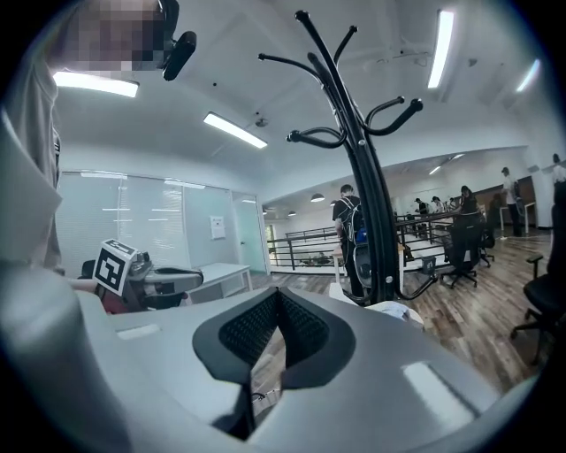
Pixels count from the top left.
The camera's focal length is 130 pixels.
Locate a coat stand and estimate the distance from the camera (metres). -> (363, 178), 0.2 meters
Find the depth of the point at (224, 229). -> Roughly 2.7 meters.
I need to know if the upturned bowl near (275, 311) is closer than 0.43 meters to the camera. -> Not in view.
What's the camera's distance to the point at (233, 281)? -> Roughly 2.6 meters.
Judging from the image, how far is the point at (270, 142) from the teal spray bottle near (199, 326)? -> Teal spray bottle not visible.
